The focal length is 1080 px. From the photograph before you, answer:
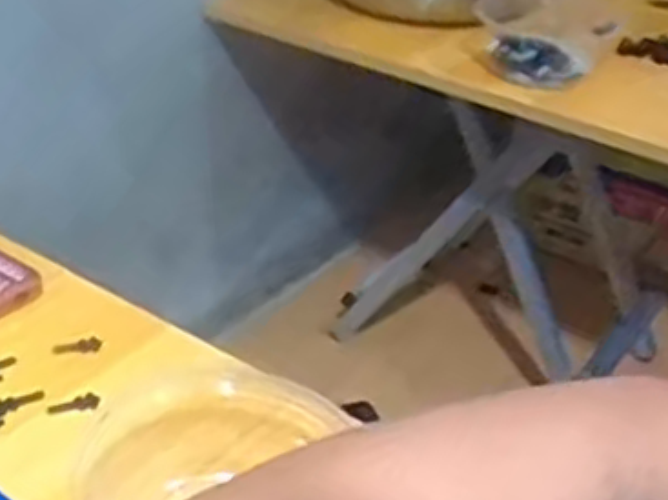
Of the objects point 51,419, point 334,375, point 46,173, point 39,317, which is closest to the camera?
point 51,419

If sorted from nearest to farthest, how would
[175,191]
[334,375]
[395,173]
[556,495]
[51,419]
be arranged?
1. [556,495]
2. [51,419]
3. [175,191]
4. [334,375]
5. [395,173]

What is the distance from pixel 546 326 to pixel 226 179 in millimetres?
477

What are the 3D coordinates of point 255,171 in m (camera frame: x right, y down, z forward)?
(-0.109, -0.109, 1.494)

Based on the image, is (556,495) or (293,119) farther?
(293,119)

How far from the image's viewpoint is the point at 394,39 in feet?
3.830

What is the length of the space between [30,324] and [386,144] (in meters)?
1.182

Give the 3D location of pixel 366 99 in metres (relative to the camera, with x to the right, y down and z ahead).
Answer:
(0.049, -0.230, 1.654)

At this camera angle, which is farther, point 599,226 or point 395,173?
point 395,173

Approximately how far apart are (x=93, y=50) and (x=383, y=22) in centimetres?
32.1

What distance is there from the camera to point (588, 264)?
1.800 meters

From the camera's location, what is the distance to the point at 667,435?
13.54 inches

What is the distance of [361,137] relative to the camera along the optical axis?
177.5 centimetres

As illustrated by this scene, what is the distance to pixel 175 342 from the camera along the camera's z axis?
26.16 inches

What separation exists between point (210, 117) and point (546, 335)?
1.836 feet

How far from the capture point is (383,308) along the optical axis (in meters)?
1.533

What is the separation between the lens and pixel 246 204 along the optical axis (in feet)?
4.903

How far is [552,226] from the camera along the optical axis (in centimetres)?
177.2

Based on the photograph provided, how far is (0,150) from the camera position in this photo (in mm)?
1052

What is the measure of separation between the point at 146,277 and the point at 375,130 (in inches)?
20.40

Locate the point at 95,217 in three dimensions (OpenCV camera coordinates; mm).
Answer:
(-291, -40, 1297)

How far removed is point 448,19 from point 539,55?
15.4 cm

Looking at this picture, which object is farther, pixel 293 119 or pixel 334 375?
pixel 293 119
